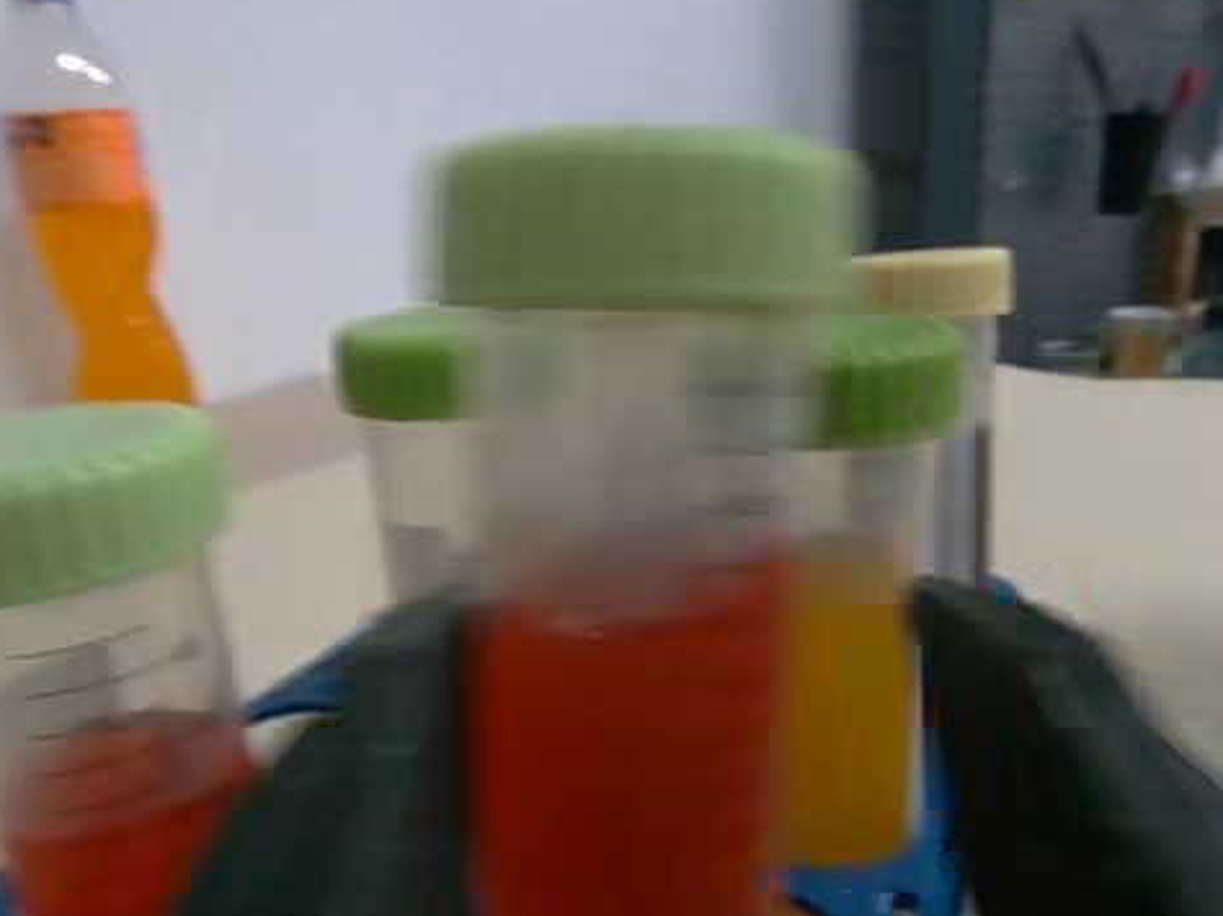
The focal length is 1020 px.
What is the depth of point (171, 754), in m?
0.111
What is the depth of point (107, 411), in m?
0.115
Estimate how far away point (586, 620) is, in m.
0.083
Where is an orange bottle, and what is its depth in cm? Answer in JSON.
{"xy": [83, 192], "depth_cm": 49.0}
